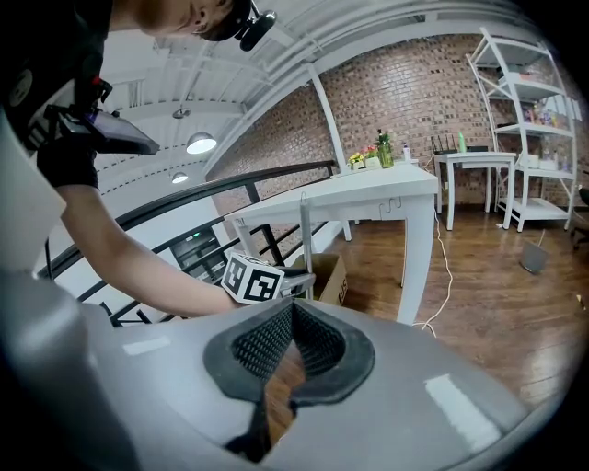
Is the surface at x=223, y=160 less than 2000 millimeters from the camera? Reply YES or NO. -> NO
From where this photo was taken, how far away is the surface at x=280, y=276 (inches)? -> Around 9.0 inches
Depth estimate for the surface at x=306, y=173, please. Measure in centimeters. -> Around 231.7 centimeters
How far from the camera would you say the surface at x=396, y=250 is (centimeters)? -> Around 107.7 centimeters
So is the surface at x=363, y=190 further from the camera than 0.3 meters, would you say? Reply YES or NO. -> NO
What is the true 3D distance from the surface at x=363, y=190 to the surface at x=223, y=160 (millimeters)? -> Around 4660 millimeters
